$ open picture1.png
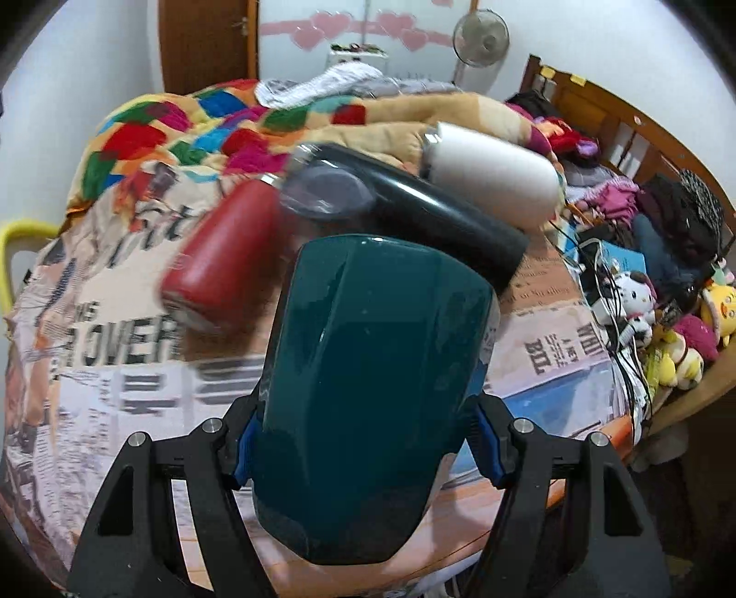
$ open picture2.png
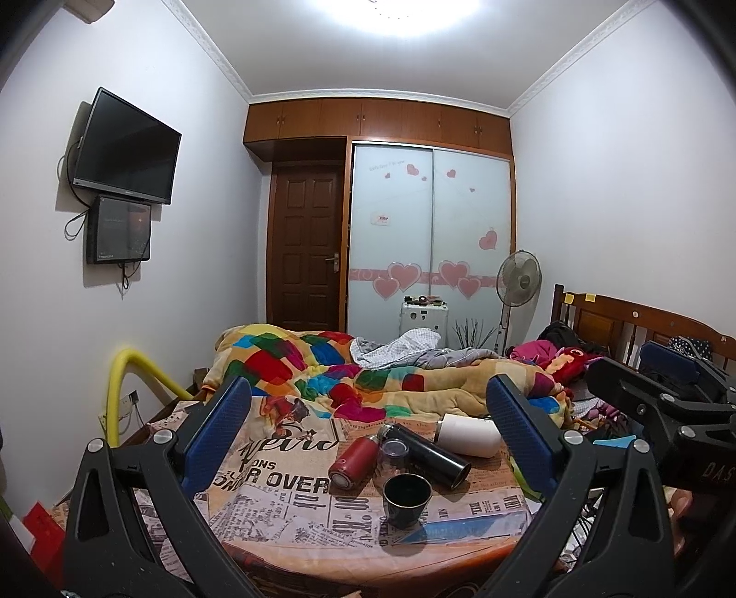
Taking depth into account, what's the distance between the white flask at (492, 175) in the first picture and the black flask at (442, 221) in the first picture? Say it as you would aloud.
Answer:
nine centimetres
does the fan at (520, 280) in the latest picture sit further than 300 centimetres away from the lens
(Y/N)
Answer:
N
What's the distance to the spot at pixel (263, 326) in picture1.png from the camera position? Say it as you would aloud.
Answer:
nineteen centimetres
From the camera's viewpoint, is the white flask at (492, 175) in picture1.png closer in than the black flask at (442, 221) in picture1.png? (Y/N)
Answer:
N
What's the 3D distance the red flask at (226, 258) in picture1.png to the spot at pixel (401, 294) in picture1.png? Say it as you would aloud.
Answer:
twelve centimetres
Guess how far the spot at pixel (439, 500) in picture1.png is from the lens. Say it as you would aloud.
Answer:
thirteen centimetres
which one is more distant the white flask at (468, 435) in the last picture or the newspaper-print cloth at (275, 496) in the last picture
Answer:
the white flask
